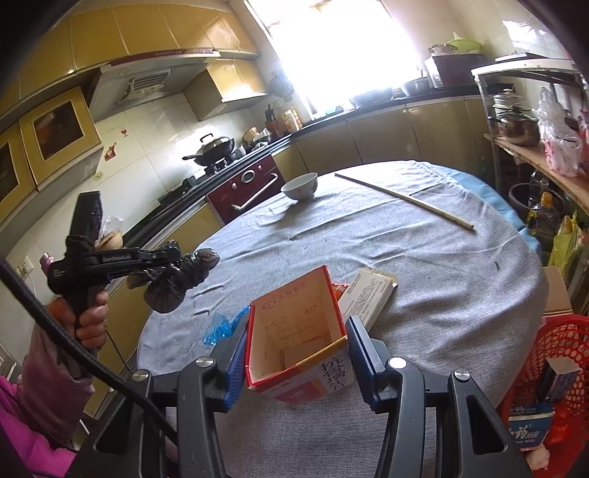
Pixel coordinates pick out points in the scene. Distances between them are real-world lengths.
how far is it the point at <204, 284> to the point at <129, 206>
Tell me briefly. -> About 101.0 cm.
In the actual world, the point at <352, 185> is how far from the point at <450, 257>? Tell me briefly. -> Looks like 40.5 cm.
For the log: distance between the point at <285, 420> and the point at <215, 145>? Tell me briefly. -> 144.3 cm
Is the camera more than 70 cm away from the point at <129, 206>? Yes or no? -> yes
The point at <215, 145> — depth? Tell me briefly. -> I'd say 121.6 cm.
